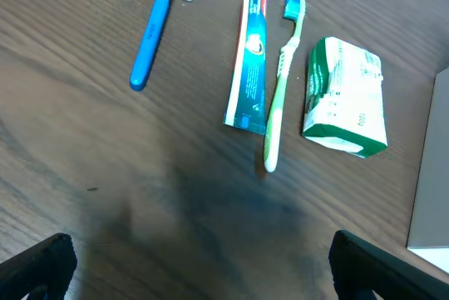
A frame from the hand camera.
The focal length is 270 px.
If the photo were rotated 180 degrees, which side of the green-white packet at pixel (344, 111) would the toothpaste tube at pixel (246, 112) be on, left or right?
Right

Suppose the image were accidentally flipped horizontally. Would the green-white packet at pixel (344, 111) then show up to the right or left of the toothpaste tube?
Left

